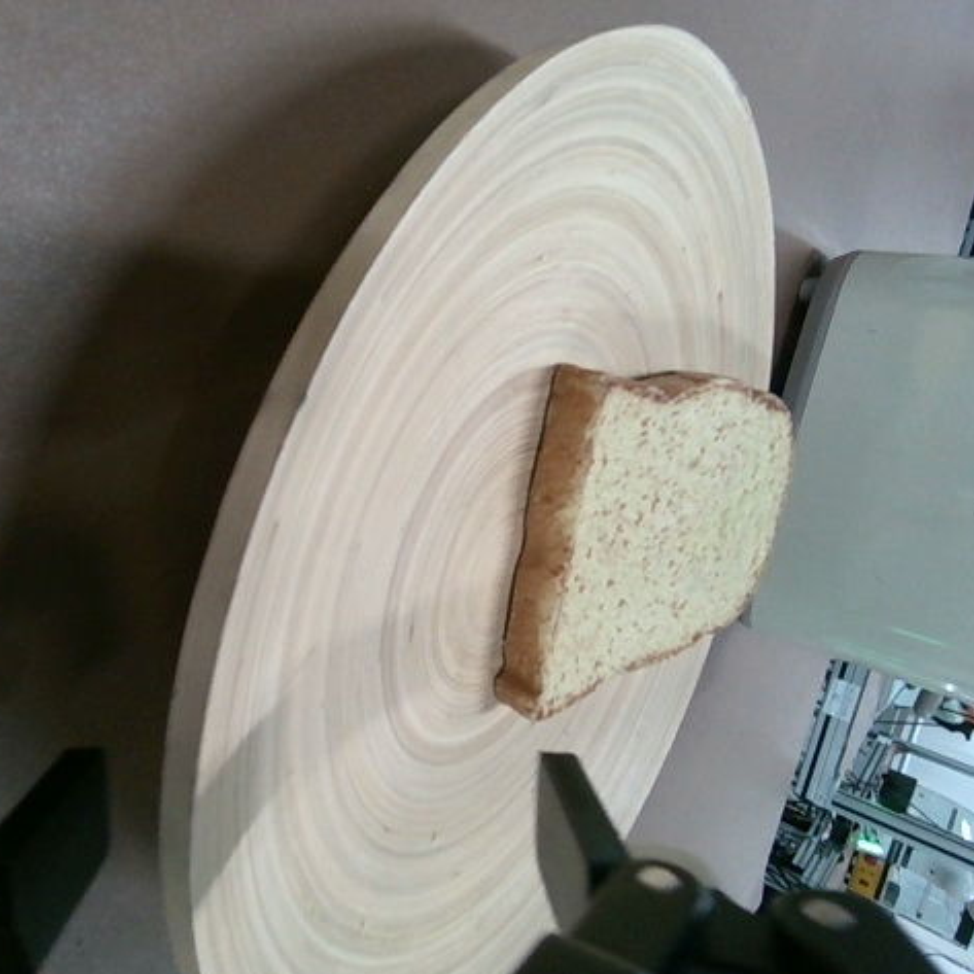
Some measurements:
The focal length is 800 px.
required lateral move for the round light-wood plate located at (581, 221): right
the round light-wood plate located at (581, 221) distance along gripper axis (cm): 5.6
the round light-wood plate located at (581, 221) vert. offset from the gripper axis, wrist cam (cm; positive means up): 13.2
